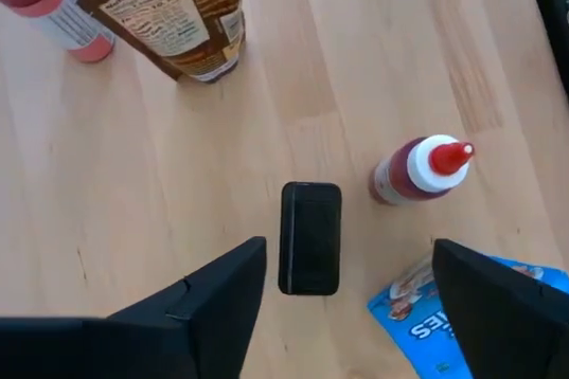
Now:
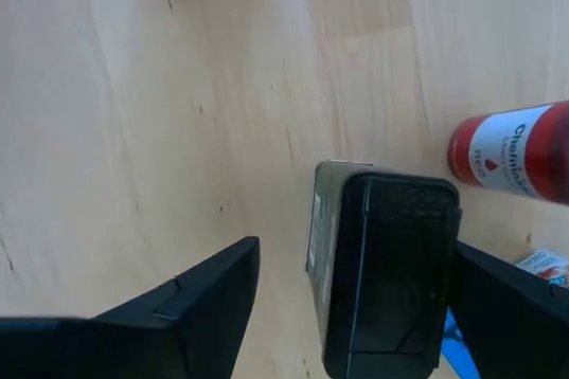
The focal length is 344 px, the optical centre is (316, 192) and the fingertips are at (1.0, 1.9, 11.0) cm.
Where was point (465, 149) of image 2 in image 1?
[373, 181]
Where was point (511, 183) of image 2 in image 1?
[390, 193]
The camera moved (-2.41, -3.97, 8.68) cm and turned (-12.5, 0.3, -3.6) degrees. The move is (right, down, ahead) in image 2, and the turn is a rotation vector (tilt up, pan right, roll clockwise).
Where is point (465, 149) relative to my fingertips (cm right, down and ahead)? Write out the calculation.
In image 1: (373, 181)
Lens distortion: small
Corrected for the turn = (373, 181) rotated by (12.5, -0.3, 3.6) degrees = (376, 108)
Disparity in x = 376 - 465 = -89 px
Pixels from centre = 376 - 316 = 60 px
Depth = (focal length * move right - pixels from centre * move ahead) / disparity = (344 * (-2.41) - 60 * 8.68) / (-89) = (-829.04 - 520.8) / (-89) = -1349.84 / (-89) = 15.2 cm
Right of the camera = (x - centre x) * depth / focal length = (465 - 316) * 15.2 / 344 = 6.6 cm
Down from the camera = (y - centre y) * depth / focal length = (149 - 192) * 15.2 / 344 = -1.9 cm
From the fingertips = (right, down, depth) - fingertips = (6.6, -1.9, 15.2) - (1.0, 1.9, 11.0) = (5.6, -3.8, 4.2) cm
Between the fingers? no
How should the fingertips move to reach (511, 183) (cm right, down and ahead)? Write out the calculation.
In image 1: (390, 193)
Lens distortion: small
Corrected for the turn = (390, 193) rotated by (12.5, -0.3, 3.6) degrees = (392, 122)
Disparity in x = 392 - 511 = -119 px
Pixels from centre = 392 - 316 = 76 px
Depth = (focal length * move right - pixels from centre * move ahead) / disparity = (344 * (-2.41) - 76 * 8.68) / (-119) = (-829.04 - 659.68) / (-119) = -1488.72 / (-119) = 12.5 cm
Right of the camera = (x - centre x) * depth / focal length = (511 - 316) * 12.5 / 344 = 7.1 cm
Down from the camera = (y - centre y) * depth / focal length = (183 - 192) * 12.5 / 344 = -0.3 cm
From the fingertips = (right, down, depth) - fingertips = (7.1, -0.3, 12.5) - (1.0, 1.9, 11.0) = (6.1, -2.2, 1.5) cm
Between the fingers? no
